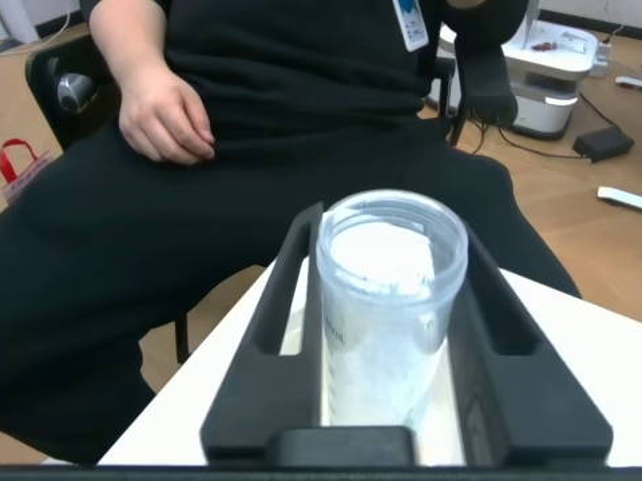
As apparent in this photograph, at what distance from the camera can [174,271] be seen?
49.1 cm

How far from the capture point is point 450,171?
53.2 centimetres

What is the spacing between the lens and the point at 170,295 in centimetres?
50.0

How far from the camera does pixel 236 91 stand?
51.8 cm

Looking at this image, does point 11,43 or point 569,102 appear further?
point 11,43

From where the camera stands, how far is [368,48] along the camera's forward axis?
1.770 ft

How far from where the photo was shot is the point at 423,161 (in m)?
0.54

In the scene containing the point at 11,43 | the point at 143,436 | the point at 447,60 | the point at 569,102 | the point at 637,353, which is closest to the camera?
the point at 143,436

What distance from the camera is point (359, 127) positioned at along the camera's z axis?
0.55 metres

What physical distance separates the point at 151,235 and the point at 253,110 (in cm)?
18.8

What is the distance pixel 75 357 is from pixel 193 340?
590 mm

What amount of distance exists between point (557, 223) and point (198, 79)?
1199 mm

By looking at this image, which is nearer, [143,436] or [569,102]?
[143,436]

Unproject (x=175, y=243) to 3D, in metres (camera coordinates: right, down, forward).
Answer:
(-0.161, 0.004, 0.489)

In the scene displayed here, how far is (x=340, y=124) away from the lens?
0.55 meters

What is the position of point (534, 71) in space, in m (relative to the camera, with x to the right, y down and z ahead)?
(0.765, -0.607, 1.499)

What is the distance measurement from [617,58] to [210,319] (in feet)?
8.05

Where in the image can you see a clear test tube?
(388,307)
